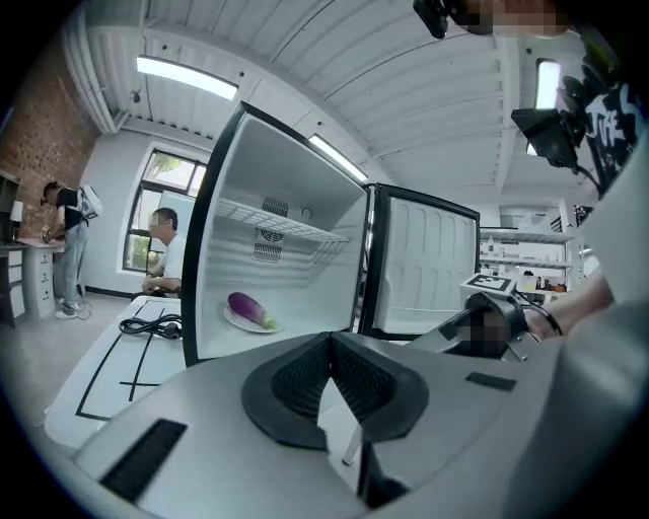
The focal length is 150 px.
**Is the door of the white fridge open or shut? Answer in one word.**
Open

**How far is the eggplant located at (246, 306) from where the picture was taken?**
0.324 metres.

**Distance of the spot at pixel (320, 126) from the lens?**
1.754 metres.

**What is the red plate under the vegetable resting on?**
The plate is white, not red; it's on the fridge floor.

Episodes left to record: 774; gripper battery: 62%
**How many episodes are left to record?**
774 episodes

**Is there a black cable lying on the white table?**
Yes, a coiled black cable.

